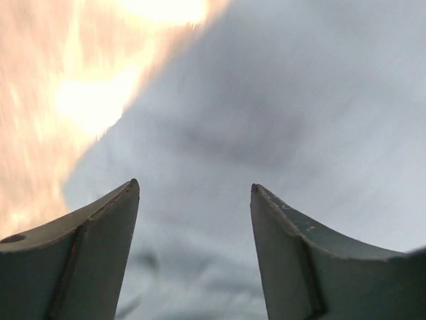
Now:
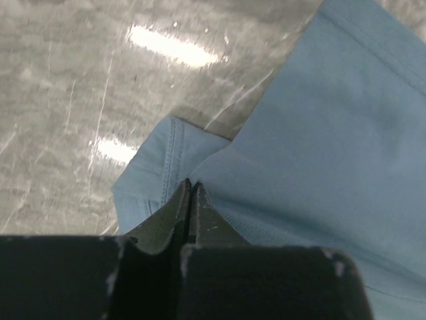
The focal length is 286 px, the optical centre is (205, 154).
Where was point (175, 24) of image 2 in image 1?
out of view
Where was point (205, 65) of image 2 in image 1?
out of view
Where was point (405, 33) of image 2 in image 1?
out of view
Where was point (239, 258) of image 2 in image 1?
on the gripper
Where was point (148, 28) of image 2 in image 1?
out of view
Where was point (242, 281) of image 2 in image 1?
on the gripper
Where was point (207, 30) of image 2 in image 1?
out of view
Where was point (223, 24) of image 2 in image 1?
out of view
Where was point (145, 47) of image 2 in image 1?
out of view
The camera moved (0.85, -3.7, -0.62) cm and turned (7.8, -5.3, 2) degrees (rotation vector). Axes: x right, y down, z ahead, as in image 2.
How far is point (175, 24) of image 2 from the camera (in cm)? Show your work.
In image 1: out of view, so can't triangulate
Estimated depth ≈ 18.8 cm
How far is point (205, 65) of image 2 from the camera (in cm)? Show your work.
In image 1: out of view, so can't triangulate
Estimated depth ≈ 19.4 cm
